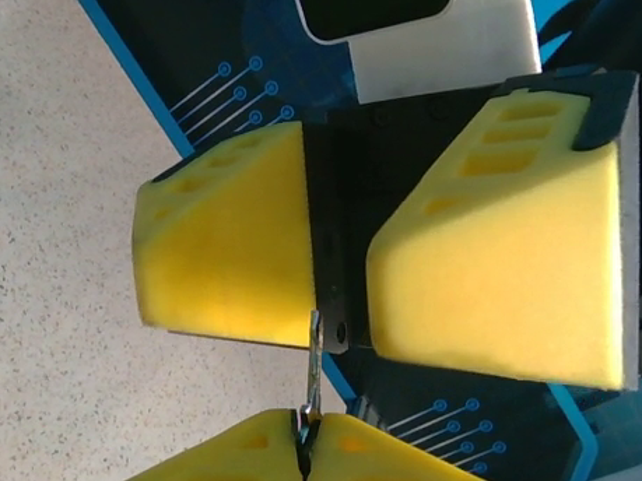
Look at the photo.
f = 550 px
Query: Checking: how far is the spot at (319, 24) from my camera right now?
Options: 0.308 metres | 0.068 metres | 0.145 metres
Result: 0.145 metres
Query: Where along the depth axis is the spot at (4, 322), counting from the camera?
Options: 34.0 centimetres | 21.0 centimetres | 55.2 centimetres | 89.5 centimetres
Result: 34.0 centimetres
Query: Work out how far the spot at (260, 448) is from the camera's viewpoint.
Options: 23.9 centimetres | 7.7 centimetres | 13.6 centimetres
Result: 7.7 centimetres
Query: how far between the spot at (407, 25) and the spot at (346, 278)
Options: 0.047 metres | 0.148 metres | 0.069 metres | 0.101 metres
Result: 0.069 metres
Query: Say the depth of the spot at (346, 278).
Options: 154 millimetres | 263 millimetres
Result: 154 millimetres
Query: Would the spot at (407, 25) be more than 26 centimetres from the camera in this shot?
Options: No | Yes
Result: No
